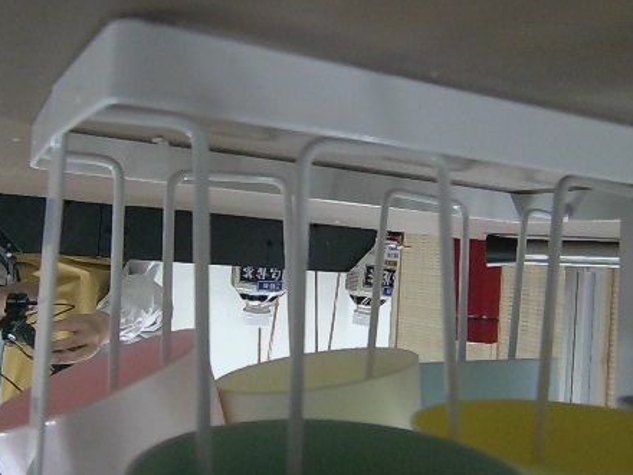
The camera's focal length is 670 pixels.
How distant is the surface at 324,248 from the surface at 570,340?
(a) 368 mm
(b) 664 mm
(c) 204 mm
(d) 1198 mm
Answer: (a) 368 mm
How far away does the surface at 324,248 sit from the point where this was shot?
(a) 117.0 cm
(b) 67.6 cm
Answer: (b) 67.6 cm
